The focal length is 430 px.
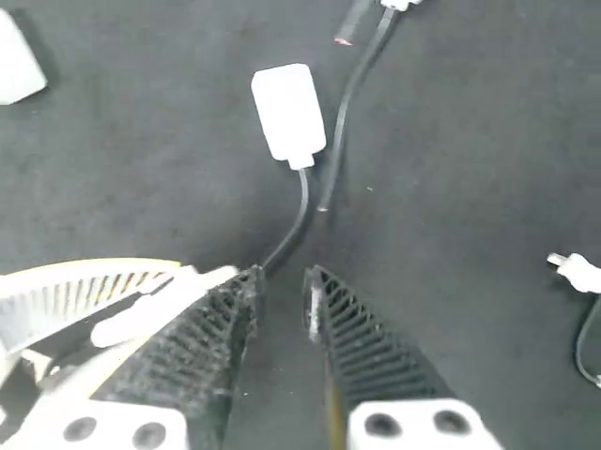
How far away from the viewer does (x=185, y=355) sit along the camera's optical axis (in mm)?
90

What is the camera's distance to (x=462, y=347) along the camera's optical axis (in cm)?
27.7

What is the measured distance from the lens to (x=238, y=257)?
10.71 inches

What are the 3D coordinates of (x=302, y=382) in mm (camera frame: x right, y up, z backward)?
(5, -108, -283)

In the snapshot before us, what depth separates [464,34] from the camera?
0.825ft

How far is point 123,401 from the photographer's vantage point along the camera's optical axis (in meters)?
0.078

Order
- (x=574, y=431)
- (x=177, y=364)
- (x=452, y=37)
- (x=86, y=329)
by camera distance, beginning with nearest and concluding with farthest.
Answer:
(x=177, y=364) → (x=86, y=329) → (x=452, y=37) → (x=574, y=431)

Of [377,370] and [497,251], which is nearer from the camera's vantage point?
[377,370]

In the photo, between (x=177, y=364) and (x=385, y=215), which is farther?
(x=385, y=215)

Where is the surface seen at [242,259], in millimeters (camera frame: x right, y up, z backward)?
(-34, -26, -272)

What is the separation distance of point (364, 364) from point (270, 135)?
17.7cm

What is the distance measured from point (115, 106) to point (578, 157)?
28.3 cm

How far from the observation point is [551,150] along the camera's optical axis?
25.9 centimetres

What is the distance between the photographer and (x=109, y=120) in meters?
0.262

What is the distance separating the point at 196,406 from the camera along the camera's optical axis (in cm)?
7.7

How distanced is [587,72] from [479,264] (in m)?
0.131

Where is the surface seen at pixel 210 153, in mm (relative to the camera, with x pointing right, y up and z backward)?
(-52, 41, -264)

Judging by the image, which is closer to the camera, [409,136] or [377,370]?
[377,370]

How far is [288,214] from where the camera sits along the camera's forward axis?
26.8 cm

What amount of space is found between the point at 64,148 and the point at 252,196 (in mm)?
120

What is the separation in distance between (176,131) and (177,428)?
8.59 inches

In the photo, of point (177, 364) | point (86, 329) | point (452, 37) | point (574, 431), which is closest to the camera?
point (177, 364)

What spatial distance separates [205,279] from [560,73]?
0.785 feet
